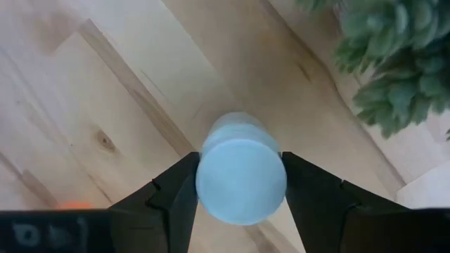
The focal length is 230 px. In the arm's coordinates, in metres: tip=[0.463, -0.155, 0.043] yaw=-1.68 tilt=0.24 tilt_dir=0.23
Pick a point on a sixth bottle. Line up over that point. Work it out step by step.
Sixth bottle: pixel (241, 175)
Spot straight below the gripper: (245, 164)
Gap right in the picture ≈ -0.002 m
Gap up in the picture ≈ 0.001 m
Picture right, in the arm's axes = (cos(yaw), sin(yaw)) = (cos(-1.68), sin(-1.68)) = (-0.109, -0.994)
Picture up, in the arm's axes = (-sin(yaw), cos(yaw)) = (0.994, -0.109)
Move = gap right × picture right + gap up × picture up = -0.002 × (-0.109, -0.994) + 0.001 × (0.994, -0.109) = (0.001, 0.002) m
Goal = tip + move = (0.463, -0.155) + (0.001, 0.002) = (0.464, -0.153) m
Length of the move = √(0.001² + 0.002²) = 0.002 m
Already lined up (within 0.02 m)? 0.002 < 0.02, so yes
